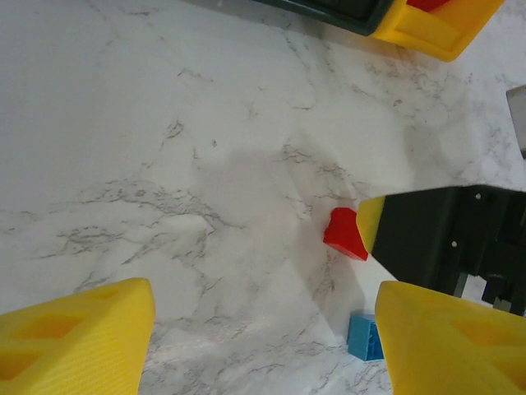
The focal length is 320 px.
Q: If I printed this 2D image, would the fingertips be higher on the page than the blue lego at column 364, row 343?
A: Yes.
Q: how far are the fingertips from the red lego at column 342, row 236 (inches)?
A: Estimated at 6.6 inches.
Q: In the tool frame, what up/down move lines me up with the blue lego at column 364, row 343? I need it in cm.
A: Shift 15.4 centimeters down.
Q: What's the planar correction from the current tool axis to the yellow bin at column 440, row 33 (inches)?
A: It's 6.1 inches right and 2.3 inches up.
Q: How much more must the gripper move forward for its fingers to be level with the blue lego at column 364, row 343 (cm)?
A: I'd say 9.7 centimeters.
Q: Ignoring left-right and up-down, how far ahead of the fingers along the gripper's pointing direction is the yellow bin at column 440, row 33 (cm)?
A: That'd be 25.4 centimeters.
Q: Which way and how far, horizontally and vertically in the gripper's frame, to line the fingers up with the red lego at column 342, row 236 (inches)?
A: Move the gripper 2.3 inches right and 3.1 inches down.
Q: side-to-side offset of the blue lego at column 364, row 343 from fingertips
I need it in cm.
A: That's 7.9 centimeters right.
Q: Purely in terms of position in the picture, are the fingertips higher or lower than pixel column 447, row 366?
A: The fingertips are higher in the picture.
